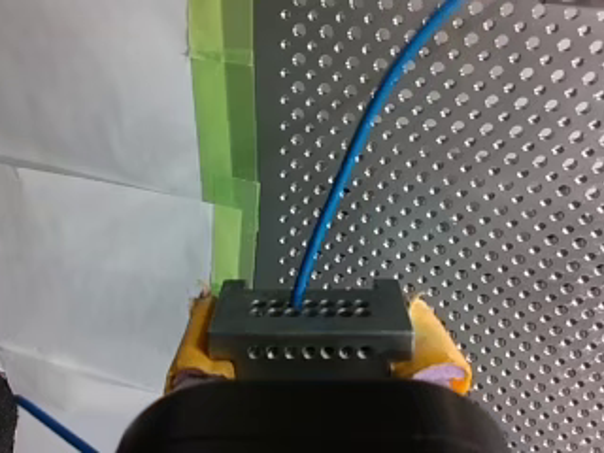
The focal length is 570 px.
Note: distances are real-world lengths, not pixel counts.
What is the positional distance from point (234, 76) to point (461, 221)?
208mm

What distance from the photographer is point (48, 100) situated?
0.487 metres

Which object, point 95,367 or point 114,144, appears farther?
point 95,367

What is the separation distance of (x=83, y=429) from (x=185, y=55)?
461 mm

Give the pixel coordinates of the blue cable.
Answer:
[352,161]

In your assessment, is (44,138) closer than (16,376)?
Yes

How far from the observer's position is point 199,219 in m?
0.498

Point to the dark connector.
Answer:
[310,327]

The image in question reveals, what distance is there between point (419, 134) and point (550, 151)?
3.62 inches

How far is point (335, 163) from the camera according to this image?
1.469 feet

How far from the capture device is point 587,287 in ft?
1.458

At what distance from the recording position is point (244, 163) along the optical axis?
46.5cm

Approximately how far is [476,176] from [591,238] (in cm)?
9.8

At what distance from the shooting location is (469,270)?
46.1 centimetres

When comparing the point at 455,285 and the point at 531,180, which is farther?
the point at 455,285

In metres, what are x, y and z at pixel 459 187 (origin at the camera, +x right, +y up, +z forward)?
(0.120, 0.029, 0.434)

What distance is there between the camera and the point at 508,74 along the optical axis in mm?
394

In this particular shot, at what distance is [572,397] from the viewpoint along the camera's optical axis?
489 mm

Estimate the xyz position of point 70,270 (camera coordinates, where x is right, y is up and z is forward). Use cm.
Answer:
(-23.0, -4.4, 56.7)
